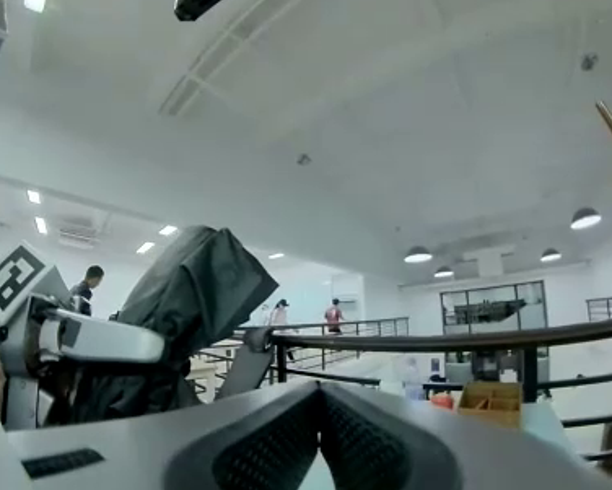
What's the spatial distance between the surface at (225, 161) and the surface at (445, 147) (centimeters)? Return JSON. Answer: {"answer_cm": 330}
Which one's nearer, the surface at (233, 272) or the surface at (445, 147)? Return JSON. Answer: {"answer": "surface at (233, 272)"}
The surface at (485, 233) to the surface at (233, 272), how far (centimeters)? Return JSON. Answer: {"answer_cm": 721}
